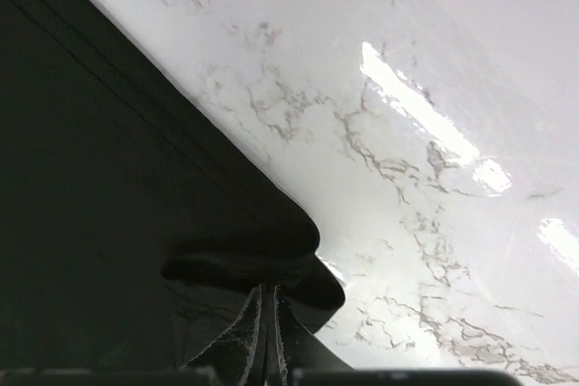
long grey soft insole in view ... 0
